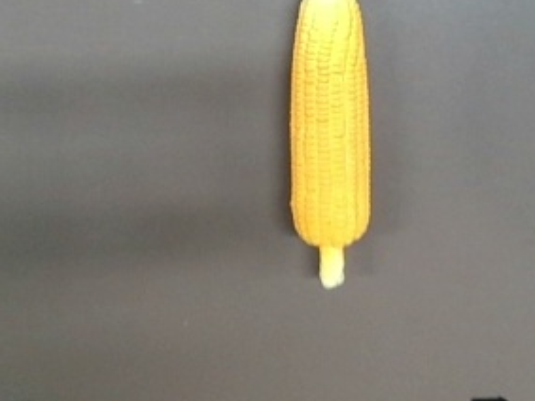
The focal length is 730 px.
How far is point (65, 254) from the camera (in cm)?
46.9
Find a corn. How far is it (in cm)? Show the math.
Position in the image: (331, 146)
Endpoints: (292, 117), (367, 117)
Size in the image = 367 - 292 = 75 px
Real size ≈ 4.3 cm
Distance from the camera = focal length * real size / size in the image = 730 * 4.3 / 75 = 41.9 cm
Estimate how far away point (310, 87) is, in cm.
41.1
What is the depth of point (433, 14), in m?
0.442
